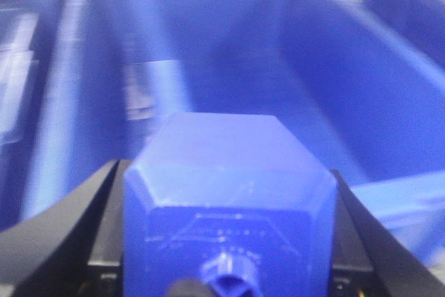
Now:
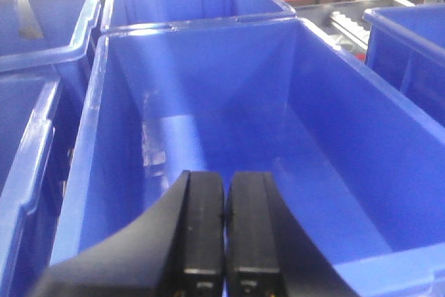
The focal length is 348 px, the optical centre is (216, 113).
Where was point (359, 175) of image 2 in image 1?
[347, 119]
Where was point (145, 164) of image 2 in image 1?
[130, 108]
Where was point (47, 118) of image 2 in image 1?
[21, 50]
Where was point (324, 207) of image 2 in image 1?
[311, 151]
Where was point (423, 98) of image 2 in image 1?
[416, 43]
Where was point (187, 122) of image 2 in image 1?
[174, 66]
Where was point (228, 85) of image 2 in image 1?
[216, 28]
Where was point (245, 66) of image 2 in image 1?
[235, 7]
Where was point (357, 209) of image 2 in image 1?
[343, 153]
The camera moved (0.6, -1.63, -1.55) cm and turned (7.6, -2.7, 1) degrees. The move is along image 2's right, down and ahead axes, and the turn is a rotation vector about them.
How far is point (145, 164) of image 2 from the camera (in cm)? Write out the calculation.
In image 1: (130, 108)
Lens distortion: small
Corrected for the turn = (130, 108) rotated by (-7.6, 2.7, -1) degrees = (147, 156)
Shift in y = 156 - 164 = -8 px, too small to triangulate
Estimated depth ≈ 55.5 cm
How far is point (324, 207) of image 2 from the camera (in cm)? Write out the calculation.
In image 1: (311, 151)
Lens distortion: small
Corrected for the turn = (311, 151) rotated by (-7.6, 2.7, -1) degrees = (332, 198)
Shift in y = 198 - 207 = -9 px, too small to triangulate
Estimated depth ≈ 47.1 cm
